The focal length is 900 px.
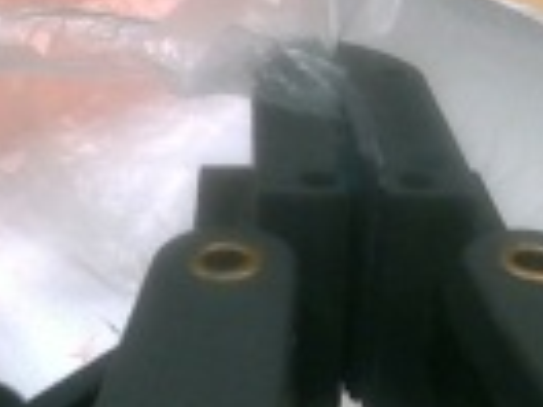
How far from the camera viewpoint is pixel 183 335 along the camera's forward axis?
0.07m

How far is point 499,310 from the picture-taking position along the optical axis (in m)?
0.07

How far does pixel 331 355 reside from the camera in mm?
88

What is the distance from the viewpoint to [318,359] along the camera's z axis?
0.287 feet

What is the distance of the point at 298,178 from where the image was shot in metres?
0.09

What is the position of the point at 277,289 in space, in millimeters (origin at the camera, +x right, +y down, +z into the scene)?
(0, 6, 70)

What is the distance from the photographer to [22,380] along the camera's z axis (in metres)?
0.28

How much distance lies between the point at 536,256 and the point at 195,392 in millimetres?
32

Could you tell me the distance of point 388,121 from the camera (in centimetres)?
9.4

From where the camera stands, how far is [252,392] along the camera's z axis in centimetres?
6.0

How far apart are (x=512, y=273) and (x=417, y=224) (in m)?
0.01

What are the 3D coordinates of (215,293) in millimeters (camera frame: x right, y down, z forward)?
(-4, 7, 70)

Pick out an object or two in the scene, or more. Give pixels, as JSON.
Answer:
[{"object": "film", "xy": [67, 22]}]
